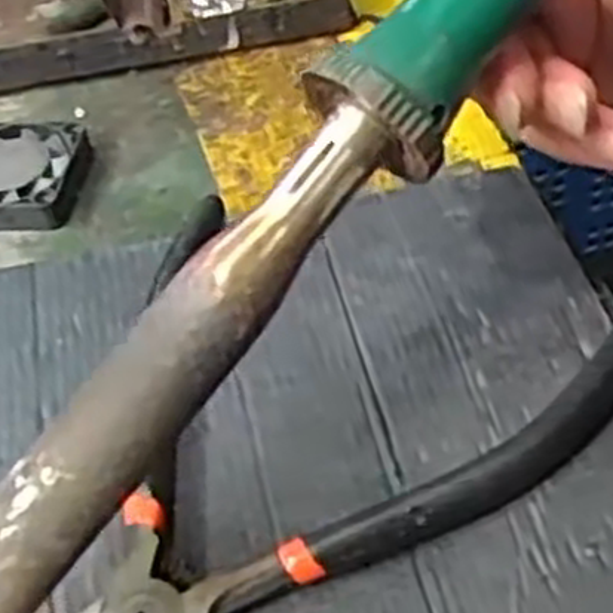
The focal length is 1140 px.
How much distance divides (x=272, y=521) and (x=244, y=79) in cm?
17.8

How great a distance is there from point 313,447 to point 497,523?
4.8cm

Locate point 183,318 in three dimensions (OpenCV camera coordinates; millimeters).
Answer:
(-23, 2, 215)

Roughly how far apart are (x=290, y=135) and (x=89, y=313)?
0.308 ft

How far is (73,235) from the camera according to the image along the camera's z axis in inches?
13.68

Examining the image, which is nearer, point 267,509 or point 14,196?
point 267,509

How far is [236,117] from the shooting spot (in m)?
0.381

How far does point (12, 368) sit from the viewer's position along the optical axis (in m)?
0.310

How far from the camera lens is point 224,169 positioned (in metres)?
0.362

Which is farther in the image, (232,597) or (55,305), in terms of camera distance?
(55,305)

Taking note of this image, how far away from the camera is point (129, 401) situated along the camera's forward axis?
0.213 metres

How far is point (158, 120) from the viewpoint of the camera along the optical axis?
385 millimetres

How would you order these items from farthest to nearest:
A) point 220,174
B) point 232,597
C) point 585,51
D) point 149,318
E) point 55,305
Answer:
point 220,174 > point 55,305 > point 585,51 > point 232,597 > point 149,318

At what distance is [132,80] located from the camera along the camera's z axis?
0.399m

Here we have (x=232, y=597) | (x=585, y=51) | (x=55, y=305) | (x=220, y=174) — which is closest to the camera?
(x=232, y=597)

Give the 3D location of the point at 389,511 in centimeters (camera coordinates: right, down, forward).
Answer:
(1.8, 4.5, 25.8)

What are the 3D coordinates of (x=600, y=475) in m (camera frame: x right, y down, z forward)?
(0.068, 0.039, 0.269)

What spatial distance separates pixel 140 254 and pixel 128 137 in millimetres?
61

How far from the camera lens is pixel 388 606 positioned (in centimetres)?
25.4

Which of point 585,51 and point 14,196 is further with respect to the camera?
point 14,196

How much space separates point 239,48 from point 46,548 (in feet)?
0.763

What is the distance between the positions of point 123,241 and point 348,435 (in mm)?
101

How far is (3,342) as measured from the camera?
1.041 feet
